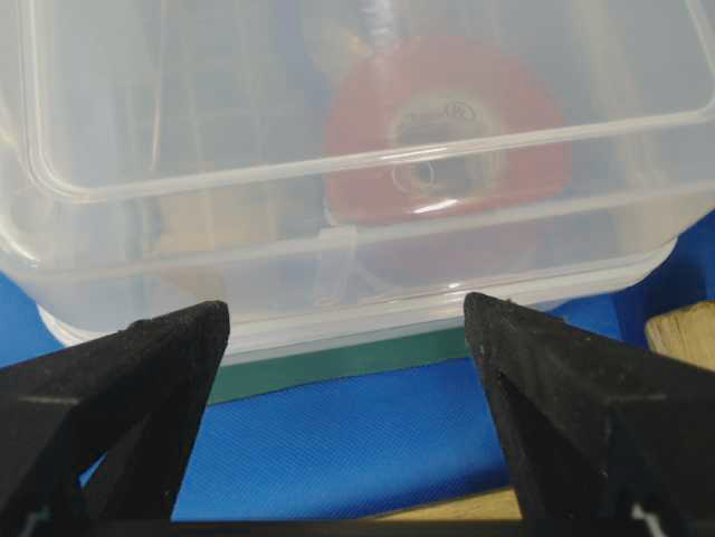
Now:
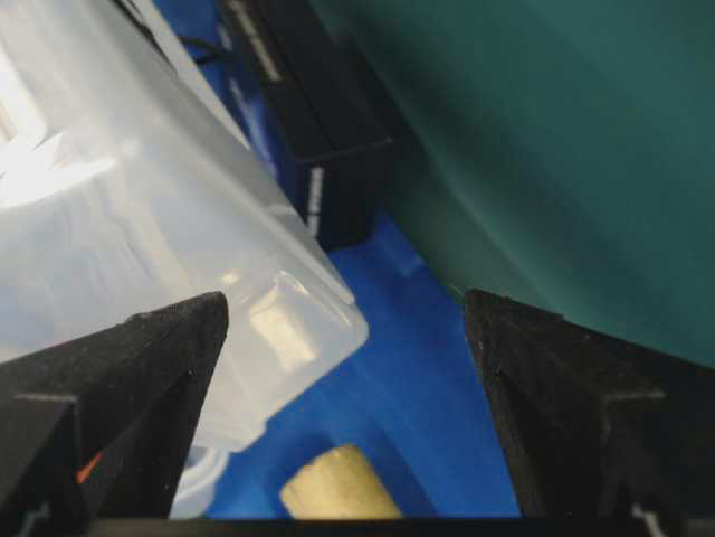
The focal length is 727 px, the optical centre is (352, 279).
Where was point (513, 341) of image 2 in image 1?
on the gripper
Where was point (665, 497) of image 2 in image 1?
on the gripper
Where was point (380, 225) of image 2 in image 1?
out of view
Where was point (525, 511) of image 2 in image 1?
on the gripper
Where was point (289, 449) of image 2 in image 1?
hidden
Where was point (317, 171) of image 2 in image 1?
out of view
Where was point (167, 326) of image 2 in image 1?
on the gripper
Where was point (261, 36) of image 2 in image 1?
out of view
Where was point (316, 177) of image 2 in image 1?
out of view
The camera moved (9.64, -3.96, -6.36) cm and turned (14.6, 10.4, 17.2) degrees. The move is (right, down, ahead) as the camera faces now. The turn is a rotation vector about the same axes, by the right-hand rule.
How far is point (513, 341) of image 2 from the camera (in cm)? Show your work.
In image 1: it moves with the camera, so can't triangulate
Depth by eye ≈ 12.4 cm
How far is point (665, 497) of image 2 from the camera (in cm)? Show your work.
In image 1: it moves with the camera, so can't triangulate
Depth by eye ≈ 7.8 cm
